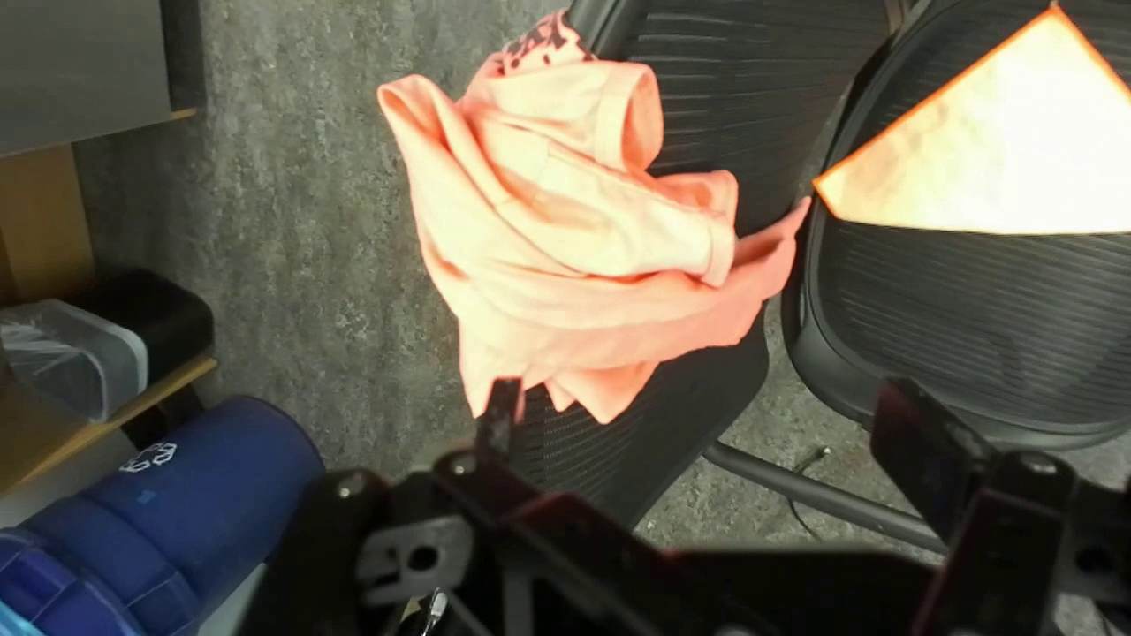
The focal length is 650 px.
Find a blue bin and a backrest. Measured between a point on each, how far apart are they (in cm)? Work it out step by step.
Blue bin: pixel (174, 526), depth ≈ 162.2 cm
Backrest: pixel (755, 63), depth ≈ 37.6 cm
Difference in the image plane ≈ 128.3 cm
Depth difference = 162.2 − 37.6 = 124.6 cm
Straight-line distance = √(difference in the image plane² + depth difference²) = √(128.3² + 124.6²) = 178.8 cm
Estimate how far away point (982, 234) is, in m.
0.72
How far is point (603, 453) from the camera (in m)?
0.51
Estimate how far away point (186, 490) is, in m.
1.69
